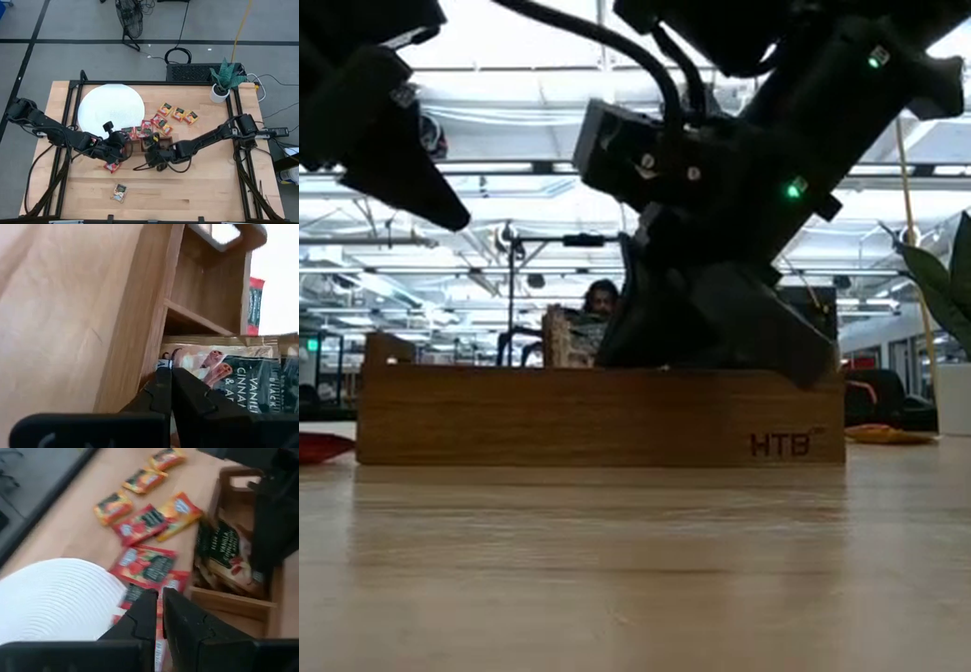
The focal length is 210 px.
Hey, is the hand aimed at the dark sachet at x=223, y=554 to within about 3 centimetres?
nope

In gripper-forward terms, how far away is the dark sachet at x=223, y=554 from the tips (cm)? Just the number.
8.5

